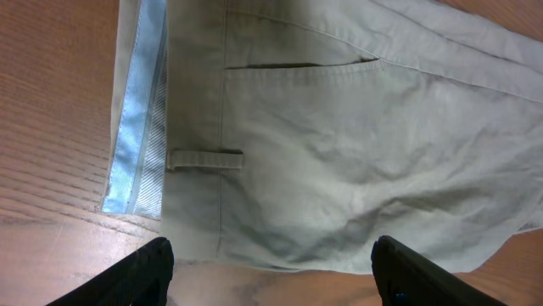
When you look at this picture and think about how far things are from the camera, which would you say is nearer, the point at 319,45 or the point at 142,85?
point at 142,85
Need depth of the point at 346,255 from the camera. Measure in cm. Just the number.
28.4
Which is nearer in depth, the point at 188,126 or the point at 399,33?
point at 188,126
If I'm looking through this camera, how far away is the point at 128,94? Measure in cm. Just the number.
19.9
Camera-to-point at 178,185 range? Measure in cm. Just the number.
21.8
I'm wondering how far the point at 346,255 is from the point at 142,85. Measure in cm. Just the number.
24.5
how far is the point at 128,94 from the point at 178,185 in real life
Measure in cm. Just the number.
7.7
